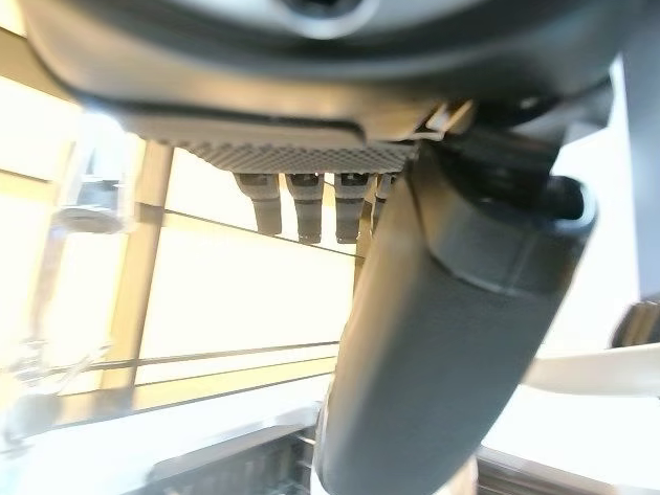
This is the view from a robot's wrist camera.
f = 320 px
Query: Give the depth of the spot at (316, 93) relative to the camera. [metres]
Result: 0.052
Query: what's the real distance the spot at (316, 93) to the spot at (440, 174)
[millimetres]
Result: 25
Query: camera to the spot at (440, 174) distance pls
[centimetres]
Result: 5.6
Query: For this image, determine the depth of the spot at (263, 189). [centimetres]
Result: 12.9
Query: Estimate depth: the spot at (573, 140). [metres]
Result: 0.053
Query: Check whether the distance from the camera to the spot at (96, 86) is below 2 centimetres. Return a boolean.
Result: false
